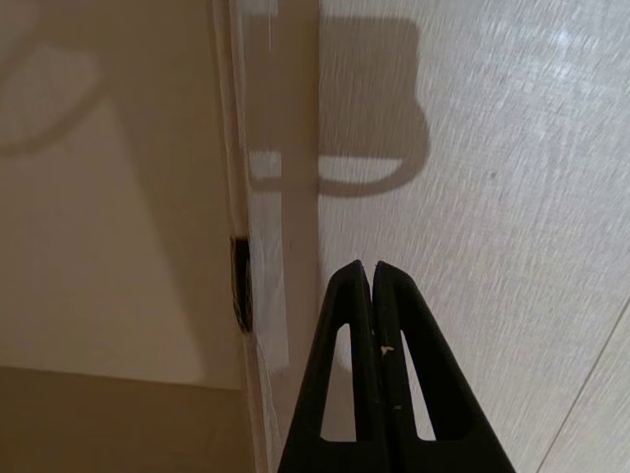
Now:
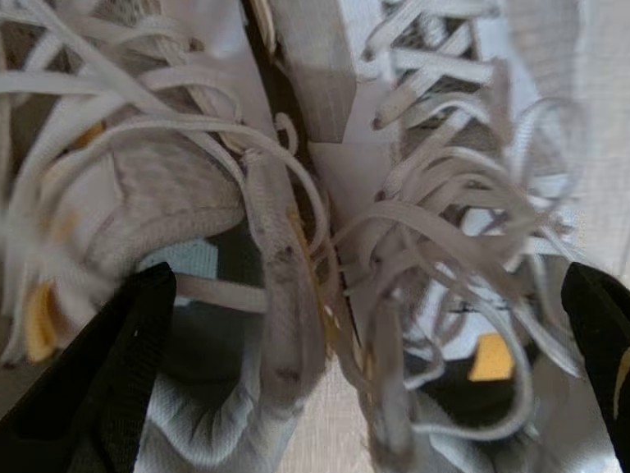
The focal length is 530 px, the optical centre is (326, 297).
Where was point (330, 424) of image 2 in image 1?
out of view
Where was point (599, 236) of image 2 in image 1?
out of view
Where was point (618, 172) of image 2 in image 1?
out of view
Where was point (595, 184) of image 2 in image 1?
out of view
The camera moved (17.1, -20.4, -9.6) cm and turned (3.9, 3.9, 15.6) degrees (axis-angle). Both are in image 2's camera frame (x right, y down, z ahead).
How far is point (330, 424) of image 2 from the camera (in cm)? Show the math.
In image 1: out of view, so can't triangulate
Estimated depth ≈ 30.4 cm
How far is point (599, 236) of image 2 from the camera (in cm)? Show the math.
In image 1: out of view, so can't triangulate
Estimated depth ≈ 25.7 cm
